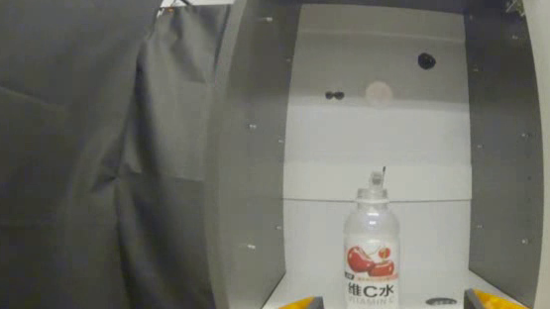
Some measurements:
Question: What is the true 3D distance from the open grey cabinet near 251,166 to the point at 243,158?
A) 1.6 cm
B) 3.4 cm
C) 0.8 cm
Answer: B

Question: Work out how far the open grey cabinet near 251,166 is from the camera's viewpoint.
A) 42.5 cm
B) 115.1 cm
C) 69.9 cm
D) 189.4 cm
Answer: A

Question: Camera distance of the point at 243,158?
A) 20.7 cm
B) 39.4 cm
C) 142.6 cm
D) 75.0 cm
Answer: B

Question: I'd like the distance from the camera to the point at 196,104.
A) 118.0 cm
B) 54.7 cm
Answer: A

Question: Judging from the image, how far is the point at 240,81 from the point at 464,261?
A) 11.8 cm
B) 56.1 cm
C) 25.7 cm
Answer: B

